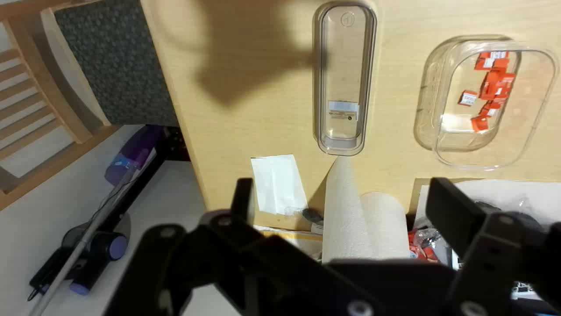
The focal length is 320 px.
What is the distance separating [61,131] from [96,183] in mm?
566

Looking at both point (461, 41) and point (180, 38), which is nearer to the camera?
point (461, 41)

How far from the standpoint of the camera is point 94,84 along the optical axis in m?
1.08

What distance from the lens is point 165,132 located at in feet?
6.78

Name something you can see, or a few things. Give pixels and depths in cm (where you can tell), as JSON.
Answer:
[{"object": "long container", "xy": [346, 74], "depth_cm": 54.6}, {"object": "table", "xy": [280, 127], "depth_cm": 63.4}, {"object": "narrow clear container", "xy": [346, 57]}, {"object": "wide container", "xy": [466, 76], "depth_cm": 50.5}]

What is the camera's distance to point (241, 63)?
0.57 metres

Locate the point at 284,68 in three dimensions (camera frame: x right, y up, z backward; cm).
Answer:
(0.4, 15.7, -56.3)

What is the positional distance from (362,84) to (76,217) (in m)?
1.54

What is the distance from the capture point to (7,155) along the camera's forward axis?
0.98 metres

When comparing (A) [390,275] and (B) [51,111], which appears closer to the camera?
(A) [390,275]

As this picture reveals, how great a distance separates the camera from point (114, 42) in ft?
3.19

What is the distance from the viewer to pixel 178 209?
1.82 meters

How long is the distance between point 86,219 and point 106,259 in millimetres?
269

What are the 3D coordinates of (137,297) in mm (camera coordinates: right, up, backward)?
(-37, -35, -81)

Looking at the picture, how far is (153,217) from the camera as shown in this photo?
1802mm

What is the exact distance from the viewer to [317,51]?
0.53m

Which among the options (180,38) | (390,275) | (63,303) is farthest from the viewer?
(63,303)

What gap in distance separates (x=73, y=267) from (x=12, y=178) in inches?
22.77
